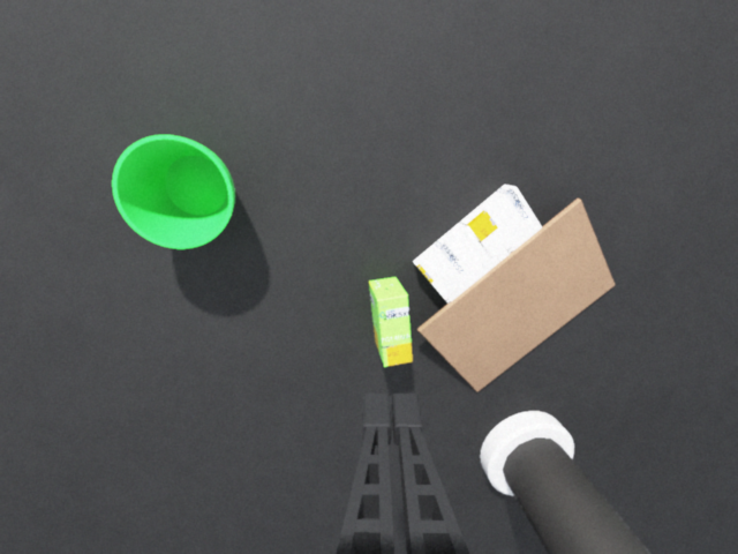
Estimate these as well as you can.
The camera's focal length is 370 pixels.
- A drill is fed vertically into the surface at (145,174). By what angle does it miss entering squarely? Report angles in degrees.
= 76
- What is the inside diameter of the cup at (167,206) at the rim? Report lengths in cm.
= 5.7
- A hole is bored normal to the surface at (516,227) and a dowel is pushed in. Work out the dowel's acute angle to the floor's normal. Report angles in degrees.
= 0
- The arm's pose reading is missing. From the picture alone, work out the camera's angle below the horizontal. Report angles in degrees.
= 69
